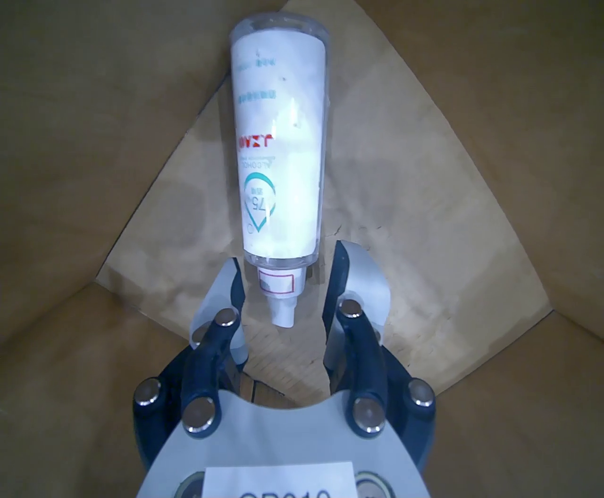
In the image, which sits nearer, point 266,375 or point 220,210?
point 220,210

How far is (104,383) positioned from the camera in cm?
10.8

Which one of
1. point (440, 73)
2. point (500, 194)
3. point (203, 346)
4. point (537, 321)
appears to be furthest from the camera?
point (537, 321)

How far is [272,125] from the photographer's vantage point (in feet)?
0.297

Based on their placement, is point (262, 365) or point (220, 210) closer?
point (220, 210)

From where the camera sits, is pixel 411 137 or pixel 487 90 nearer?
pixel 487 90

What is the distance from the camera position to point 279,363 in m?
0.182

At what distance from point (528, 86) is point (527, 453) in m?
0.197

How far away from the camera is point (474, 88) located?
3.85 inches

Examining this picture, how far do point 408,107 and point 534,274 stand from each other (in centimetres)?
15.2

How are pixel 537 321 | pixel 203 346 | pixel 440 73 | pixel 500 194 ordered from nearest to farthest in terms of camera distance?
1. pixel 203 346
2. pixel 440 73
3. pixel 500 194
4. pixel 537 321

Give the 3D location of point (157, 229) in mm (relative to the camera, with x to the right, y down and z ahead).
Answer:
(-87, -9, 141)

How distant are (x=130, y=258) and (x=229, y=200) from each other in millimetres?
76

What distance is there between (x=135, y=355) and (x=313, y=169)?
0.144m

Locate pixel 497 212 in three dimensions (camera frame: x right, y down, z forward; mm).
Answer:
(129, -20, 142)

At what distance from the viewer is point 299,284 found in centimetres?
12.0

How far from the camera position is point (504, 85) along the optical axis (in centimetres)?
8.7

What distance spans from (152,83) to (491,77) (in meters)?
0.137

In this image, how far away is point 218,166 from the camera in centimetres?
12.9

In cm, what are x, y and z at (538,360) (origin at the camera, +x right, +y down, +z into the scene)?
(17.8, 8.5, 15.4)

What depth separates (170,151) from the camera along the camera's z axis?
123 mm

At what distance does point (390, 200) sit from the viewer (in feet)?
0.451

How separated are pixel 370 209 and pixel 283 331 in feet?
0.351
